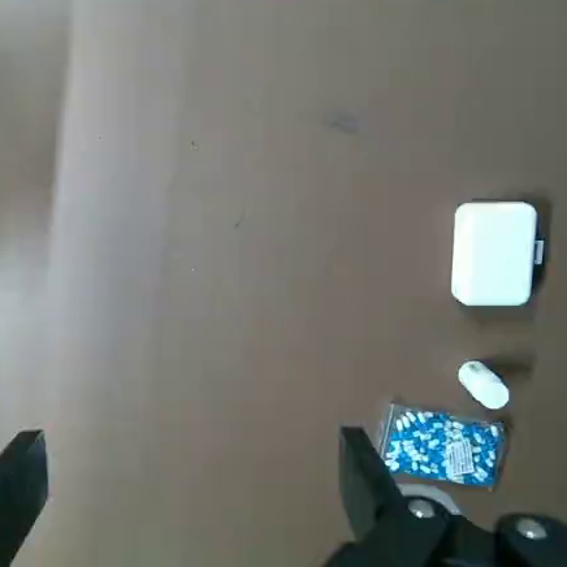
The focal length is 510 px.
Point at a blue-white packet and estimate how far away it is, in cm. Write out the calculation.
Position in the image: (444, 446)
Endpoints: (380, 438), (504, 456)
Size in pixels = √((504 − 380)² + (456 − 438)²) = 125 px
Actual size ≈ 14.3 cm
Depth = focal length × actual size ÷ size in pixels = 510 × 14.3 ÷ 125 = 58.3 cm
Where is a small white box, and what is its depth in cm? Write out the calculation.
Position in the image: (493, 252)
Endpoints: (496, 202), (496, 304)
Size in pixels = 304 − 202 = 102 px
Actual size ≈ 10.7 cm
Depth = focal length × actual size ÷ size in pixels = 510 × 10.7 ÷ 102 = 53.5 cm
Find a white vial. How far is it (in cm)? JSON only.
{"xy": [483, 384], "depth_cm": 53.2}
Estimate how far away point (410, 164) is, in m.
0.538
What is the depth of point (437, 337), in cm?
56.9
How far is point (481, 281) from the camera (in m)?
0.523
